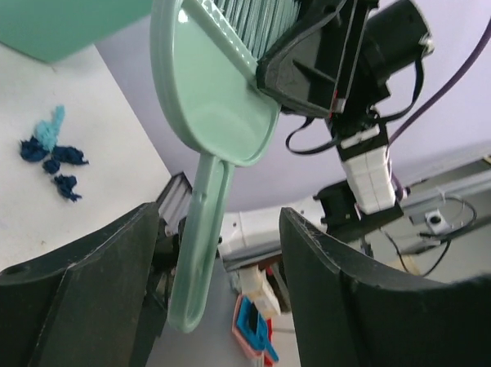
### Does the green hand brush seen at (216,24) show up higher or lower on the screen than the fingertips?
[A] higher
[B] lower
[A] higher

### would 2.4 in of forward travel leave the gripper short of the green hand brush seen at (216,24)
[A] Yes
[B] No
[B] No

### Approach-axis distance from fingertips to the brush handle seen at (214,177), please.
0.3 in

